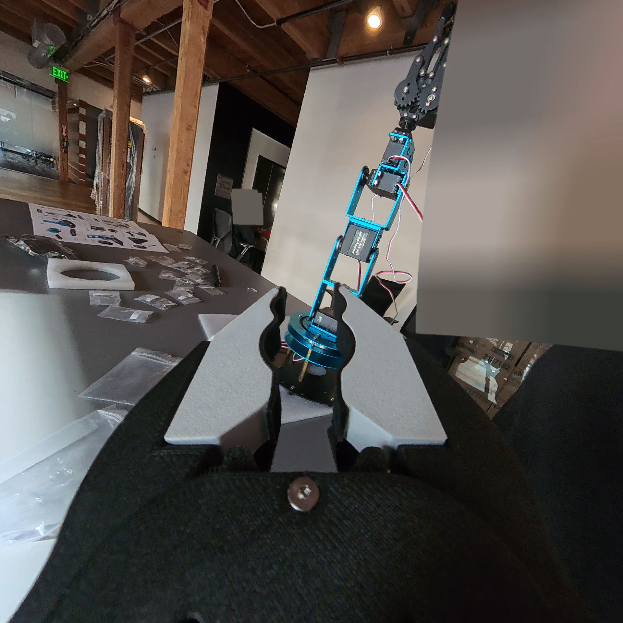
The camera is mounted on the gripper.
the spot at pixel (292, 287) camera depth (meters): 3.7
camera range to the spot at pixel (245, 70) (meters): 4.7
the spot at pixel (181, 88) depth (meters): 2.4
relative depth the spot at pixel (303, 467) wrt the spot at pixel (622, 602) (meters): 0.1
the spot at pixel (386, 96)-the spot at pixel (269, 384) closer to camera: spot at pixel (269, 384)
